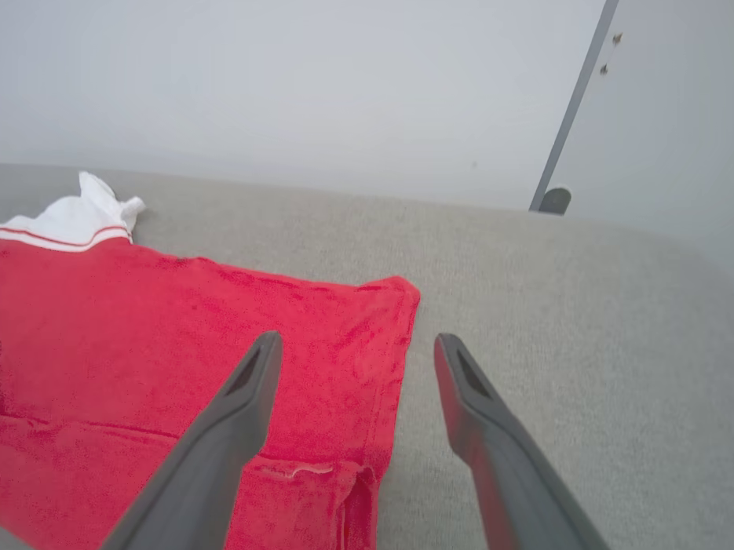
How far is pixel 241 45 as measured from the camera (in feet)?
1.703

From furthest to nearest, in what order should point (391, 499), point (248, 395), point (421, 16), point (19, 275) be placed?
point (421, 16) > point (19, 275) > point (391, 499) > point (248, 395)

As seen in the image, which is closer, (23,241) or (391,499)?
(391,499)

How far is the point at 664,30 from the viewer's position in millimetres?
516

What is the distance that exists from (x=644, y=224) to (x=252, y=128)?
709mm

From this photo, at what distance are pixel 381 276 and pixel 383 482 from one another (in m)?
0.166

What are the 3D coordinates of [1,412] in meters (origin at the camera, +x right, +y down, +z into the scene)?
(-0.252, 0.095, 0.251)

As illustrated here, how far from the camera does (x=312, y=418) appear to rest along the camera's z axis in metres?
0.253

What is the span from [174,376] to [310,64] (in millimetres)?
447

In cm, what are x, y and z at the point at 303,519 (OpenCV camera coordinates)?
(-3.6, 13.7, 21.6)

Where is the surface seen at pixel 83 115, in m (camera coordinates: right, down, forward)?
(-0.469, -0.265, 0.614)

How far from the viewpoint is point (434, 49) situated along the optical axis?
50.0cm

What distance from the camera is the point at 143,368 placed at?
27.5 cm

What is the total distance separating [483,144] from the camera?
581 millimetres

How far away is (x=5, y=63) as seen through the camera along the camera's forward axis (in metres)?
0.565

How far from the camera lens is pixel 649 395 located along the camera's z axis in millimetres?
284

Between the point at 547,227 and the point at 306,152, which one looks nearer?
the point at 547,227

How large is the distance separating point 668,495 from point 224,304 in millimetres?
331

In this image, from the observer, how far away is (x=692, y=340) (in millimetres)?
324

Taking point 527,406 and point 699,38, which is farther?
point 699,38

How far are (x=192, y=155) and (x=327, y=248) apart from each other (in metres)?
0.418

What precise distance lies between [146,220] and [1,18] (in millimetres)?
461

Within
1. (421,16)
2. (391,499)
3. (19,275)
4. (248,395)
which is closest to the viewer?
(248,395)
